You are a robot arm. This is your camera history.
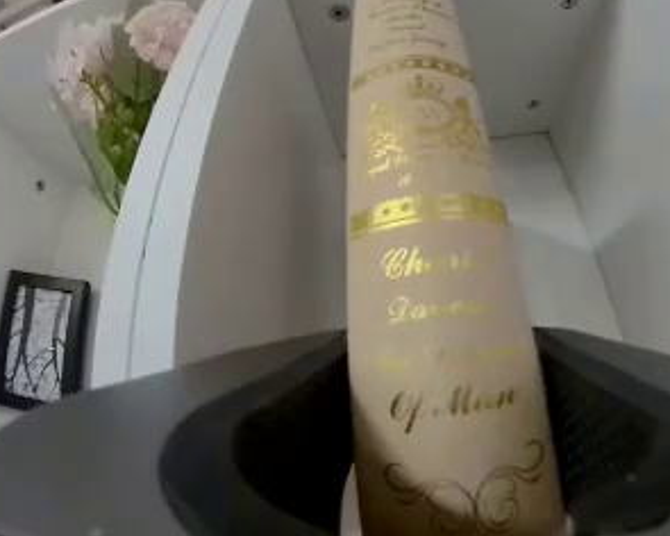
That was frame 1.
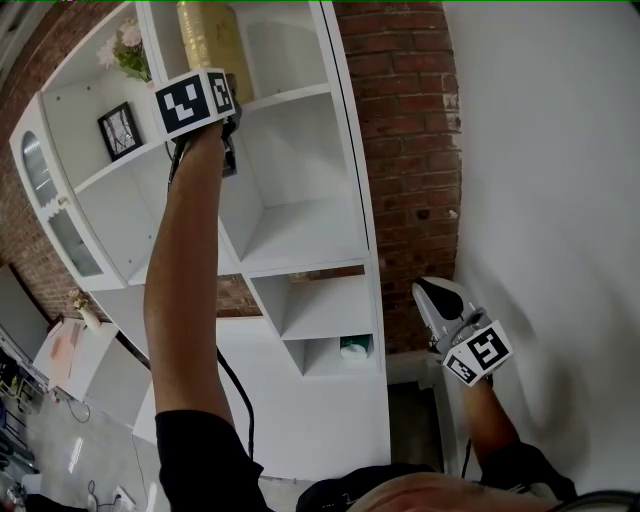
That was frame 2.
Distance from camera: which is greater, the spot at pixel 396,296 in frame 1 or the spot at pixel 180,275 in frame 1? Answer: The spot at pixel 180,275 in frame 1.
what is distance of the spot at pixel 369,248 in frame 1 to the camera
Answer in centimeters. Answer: About 9.0 cm.
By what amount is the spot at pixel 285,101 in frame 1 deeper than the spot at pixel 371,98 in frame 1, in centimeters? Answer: About 10.6 cm.
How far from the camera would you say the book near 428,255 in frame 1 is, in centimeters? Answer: About 8.1 cm.
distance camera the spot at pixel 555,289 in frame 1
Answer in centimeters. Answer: About 28.7 cm.
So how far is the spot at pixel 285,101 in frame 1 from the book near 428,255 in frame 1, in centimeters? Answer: About 16.4 cm.
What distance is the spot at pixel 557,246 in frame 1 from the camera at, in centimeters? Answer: About 29.4 cm.
